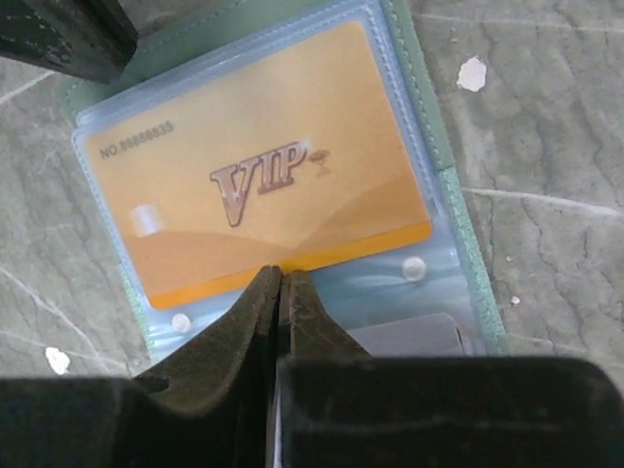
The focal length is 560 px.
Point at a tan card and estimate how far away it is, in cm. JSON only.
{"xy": [276, 163], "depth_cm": 15.4}
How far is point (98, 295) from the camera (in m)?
0.181
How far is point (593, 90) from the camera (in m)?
0.125
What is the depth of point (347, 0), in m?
0.141
